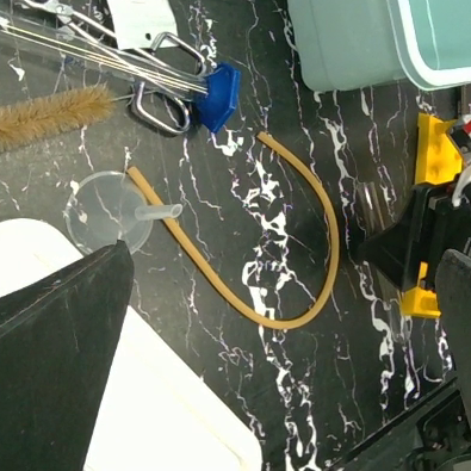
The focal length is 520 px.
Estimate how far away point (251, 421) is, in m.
0.44
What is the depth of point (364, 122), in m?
0.55
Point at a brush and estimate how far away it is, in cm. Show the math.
Position in the image: (17, 124)
Opposite edges: (37, 98), (46, 138)
Apparent span = √((46 - 37)² + (138 - 98)²) = 41 px
Actual span ≈ 2.5 cm
Depth = focal length · actual span / apparent span = 520 · 2.5 / 41 = 31.7 cm
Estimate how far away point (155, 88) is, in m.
0.39
